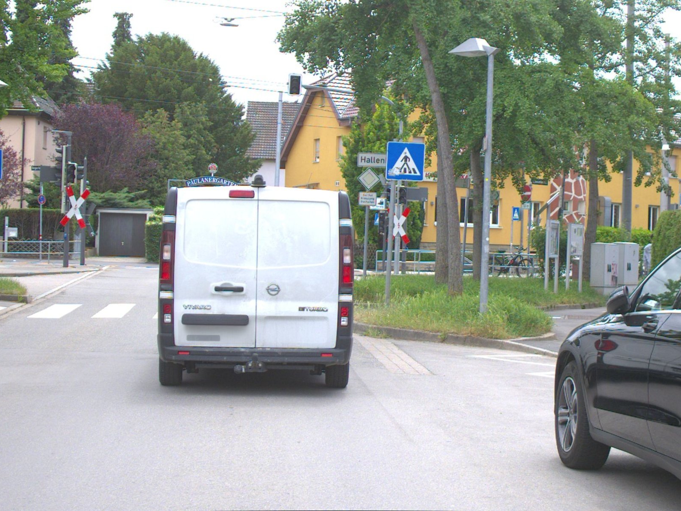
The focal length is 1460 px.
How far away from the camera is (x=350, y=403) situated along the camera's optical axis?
13.3 m

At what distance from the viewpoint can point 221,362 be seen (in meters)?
13.1

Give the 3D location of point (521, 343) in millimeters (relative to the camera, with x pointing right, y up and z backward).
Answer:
(2448, -1189, -19757)

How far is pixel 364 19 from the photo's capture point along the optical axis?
22.6 metres

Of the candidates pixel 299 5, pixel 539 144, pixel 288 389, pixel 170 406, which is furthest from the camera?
pixel 539 144

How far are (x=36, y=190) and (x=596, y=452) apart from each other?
214 ft

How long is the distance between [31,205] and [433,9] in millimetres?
59161

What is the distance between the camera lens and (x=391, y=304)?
2330 centimetres

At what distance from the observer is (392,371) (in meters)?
16.2

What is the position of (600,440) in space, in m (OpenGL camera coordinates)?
(1.66, -1.17, -9.35)

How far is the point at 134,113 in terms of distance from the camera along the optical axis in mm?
77585

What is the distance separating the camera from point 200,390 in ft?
45.4

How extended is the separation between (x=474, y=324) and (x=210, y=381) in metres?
6.86

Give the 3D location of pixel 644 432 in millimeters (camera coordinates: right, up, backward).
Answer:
(2078, -1203, -9999)

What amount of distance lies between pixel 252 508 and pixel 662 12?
3294 cm

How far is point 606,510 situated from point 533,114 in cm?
2177

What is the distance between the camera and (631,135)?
3548 cm

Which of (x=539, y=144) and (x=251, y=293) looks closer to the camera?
(x=251, y=293)

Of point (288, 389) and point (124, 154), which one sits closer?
point (288, 389)

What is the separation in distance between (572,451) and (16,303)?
731 inches

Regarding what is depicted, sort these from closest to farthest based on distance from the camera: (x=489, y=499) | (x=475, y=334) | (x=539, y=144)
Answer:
(x=489, y=499)
(x=475, y=334)
(x=539, y=144)

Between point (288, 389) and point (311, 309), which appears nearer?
point (311, 309)

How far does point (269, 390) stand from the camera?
1407 centimetres
